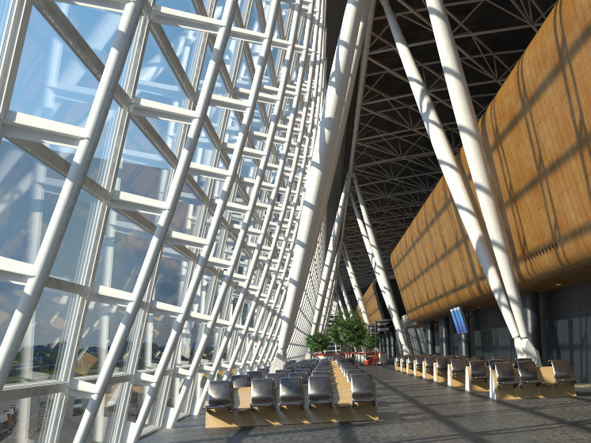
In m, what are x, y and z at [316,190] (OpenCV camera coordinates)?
(0.61, -0.87, 20.36)

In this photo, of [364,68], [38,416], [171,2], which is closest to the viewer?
[38,416]

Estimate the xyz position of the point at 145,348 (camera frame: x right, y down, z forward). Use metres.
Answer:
(-2.43, 2.06, 11.29)

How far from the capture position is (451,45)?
66.0 feet

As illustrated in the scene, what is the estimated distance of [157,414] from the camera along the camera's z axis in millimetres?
12935

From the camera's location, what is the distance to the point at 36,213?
264 inches

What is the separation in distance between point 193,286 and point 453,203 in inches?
690

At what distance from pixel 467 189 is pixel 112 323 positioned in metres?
16.3

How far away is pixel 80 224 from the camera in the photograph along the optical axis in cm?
778

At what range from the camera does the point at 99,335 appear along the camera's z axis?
896 centimetres

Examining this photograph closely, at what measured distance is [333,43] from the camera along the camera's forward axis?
99.4 feet

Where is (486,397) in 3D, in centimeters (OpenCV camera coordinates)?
(471, 431, 1658)

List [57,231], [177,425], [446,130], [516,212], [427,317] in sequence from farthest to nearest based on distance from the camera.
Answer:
[446,130]
[427,317]
[516,212]
[177,425]
[57,231]

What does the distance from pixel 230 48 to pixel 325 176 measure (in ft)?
24.1

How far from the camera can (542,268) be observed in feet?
61.0

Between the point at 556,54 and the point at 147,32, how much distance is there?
9.15 metres

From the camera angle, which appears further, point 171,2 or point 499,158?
point 499,158

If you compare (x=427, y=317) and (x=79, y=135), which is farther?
(x=427, y=317)

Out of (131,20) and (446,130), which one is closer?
(131,20)

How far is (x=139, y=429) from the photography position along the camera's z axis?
1042cm

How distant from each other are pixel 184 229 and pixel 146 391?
291 centimetres

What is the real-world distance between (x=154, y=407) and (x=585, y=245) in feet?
32.4

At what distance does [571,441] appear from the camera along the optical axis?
8.76m
